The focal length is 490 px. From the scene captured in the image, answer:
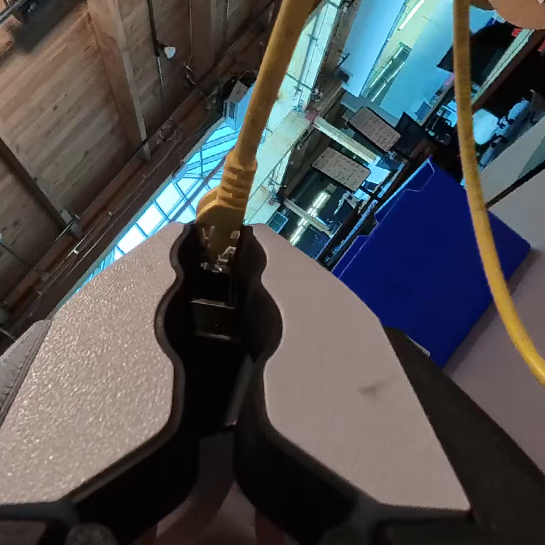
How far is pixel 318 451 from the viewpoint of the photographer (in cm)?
7.2

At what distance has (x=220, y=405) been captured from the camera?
131mm

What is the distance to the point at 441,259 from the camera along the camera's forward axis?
39.3cm

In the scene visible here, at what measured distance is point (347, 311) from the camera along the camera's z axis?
0.10 m

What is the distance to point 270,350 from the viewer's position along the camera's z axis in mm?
97

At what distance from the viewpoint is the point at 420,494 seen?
0.07 metres

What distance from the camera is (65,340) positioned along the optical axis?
86mm

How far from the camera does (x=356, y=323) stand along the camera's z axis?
0.319ft

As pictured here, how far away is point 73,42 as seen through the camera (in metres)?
3.83
